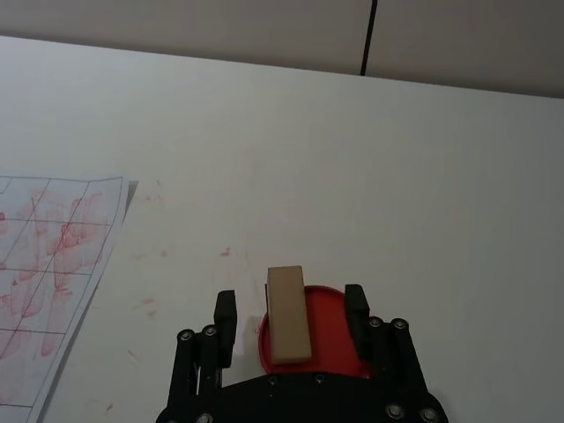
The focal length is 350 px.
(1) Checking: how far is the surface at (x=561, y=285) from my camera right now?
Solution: 8.8 in
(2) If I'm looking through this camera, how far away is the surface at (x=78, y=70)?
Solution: 14.1 in
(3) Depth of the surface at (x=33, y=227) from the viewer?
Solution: 10.1 in
